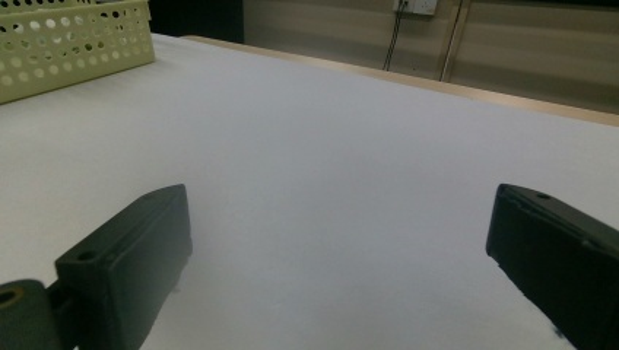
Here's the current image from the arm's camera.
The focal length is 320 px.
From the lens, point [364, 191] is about 23 cm away.
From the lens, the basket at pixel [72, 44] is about 37 cm away.
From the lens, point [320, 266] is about 18 cm away.
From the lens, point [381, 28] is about 139 cm away.
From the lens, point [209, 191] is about 22 cm away.
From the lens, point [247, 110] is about 34 cm away.
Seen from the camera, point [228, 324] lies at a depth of 15 cm.
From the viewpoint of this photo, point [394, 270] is 18 cm away.
